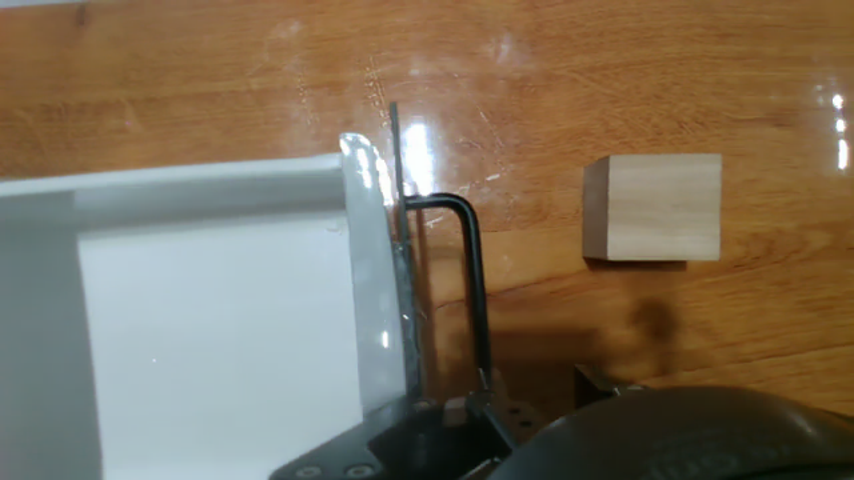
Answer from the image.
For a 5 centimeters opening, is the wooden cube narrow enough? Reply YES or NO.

NO

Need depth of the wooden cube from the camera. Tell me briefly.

Around 32.8 centimeters.

